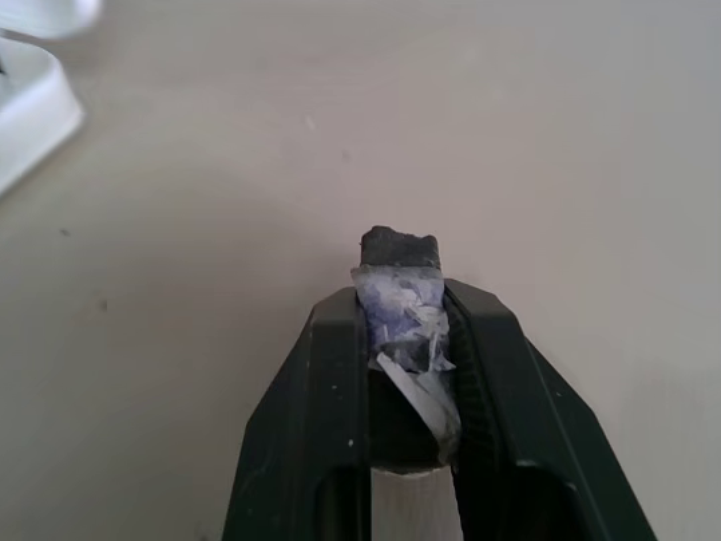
### If I'm looking through this camera, how far away is pixel (x=324, y=362)?
[A] 5.3 inches
[B] 0.7 inches
[C] 2.7 inches
[D] 1.3 inches
[C] 2.7 inches

### Guess how far pixel (x=419, y=232) is from the lens.
[A] 7.3 inches
[B] 5.1 inches
[B] 5.1 inches

### What's the as-the-crow-flies distance from pixel (x=456, y=340) to pixel (x=504, y=312)?
0.3 inches.

